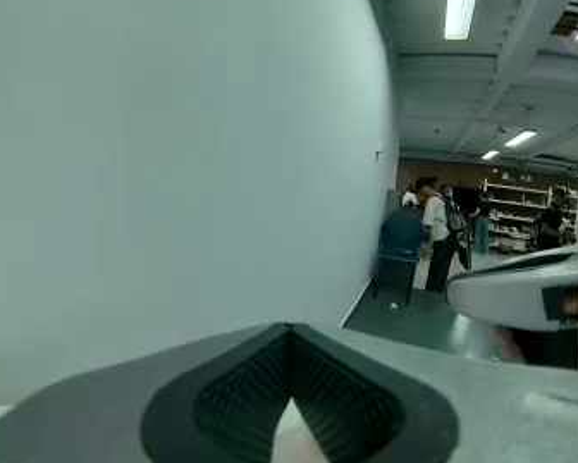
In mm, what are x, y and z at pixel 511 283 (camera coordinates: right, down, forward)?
(128, 34, 125)

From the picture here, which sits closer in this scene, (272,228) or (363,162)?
(272,228)

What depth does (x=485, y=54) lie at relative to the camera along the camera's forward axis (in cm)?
177.6

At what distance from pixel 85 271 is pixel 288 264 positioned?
564mm

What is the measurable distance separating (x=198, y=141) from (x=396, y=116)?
8.914 feet

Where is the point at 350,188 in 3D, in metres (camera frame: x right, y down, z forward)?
(0.302, -0.209, 1.253)

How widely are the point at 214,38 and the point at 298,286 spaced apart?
2.434 ft

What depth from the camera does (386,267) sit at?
2.47 m

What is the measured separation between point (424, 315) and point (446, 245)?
0.93 meters

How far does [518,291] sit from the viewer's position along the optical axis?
0.12 meters

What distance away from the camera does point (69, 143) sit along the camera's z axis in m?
0.22

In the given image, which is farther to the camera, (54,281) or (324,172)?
(324,172)

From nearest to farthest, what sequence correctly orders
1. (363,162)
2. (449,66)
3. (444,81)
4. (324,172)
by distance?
(324,172) < (363,162) < (449,66) < (444,81)

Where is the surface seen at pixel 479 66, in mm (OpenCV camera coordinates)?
(1865, -1535, 1878)

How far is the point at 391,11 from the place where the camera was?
1.55 m

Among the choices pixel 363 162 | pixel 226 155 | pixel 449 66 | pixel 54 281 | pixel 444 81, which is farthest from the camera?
pixel 444 81

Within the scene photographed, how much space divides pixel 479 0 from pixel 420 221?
186.4cm

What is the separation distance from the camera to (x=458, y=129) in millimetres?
3337

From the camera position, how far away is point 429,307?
2.07 meters

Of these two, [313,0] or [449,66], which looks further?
[449,66]

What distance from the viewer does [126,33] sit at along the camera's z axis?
0.23 m

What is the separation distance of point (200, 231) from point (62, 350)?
0.27 m

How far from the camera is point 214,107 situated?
1.314ft
